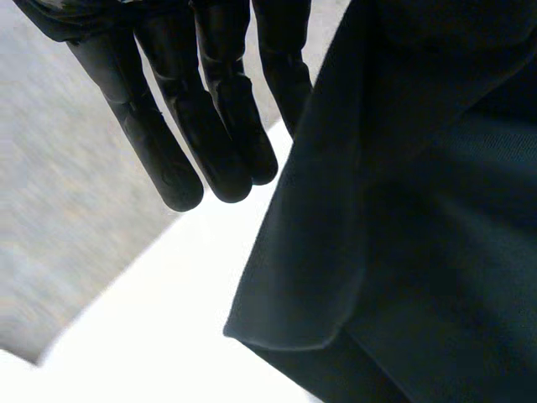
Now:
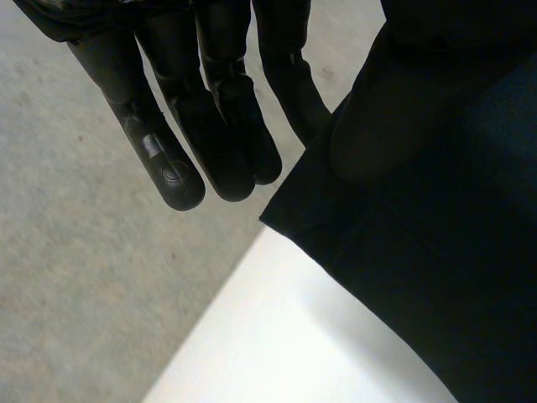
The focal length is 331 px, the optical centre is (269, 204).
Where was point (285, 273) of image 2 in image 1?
[226, 216]
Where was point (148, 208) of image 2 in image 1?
[119, 149]
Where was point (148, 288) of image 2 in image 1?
[108, 216]
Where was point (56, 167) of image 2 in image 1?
[44, 97]
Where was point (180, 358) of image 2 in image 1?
[126, 276]
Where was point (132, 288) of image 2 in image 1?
[93, 213]
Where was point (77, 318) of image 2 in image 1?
[41, 230]
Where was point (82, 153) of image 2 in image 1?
[70, 90]
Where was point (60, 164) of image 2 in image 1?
[49, 95]
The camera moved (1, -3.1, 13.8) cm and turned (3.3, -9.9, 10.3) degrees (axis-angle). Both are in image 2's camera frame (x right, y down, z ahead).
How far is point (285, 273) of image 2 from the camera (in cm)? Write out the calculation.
Match in image 1: (226, 216)
Lens distortion: small
Corrected for the turn = (226, 216) rotated by (-3.3, 9.9, -10.3) degrees = (288, 237)
Parallax in y = 237 - 273 = -36 px
Pixels from centre = 237 - 204 = 33 px
Depth = (focal length * move down - pixels from centre * move ahead) / parallax = (331 * (-3.1) - 33 * 13.8) / (-36) = (-1026.1 - 455.4) / (-36) = -1481.5 / (-36) = 41.2 cm
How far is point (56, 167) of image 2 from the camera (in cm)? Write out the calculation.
Match in image 1: (44, 97)
Lens distortion: small
Corrected for the turn = (44, 97) rotated by (-3.3, 9.9, -10.3) degrees = (110, 159)
Parallax in x = 110 - 56 = 54 px
Pixels from centre = 110 - 269 = -159 px
Depth = (focal length * move right - pixels from centre * move ahead) / parallax = (331 * 1 - (-159) * 13.8) / 54 = (331 - (-2194.2)) / 54 = 2525.2 / 54 = 46.8 cm
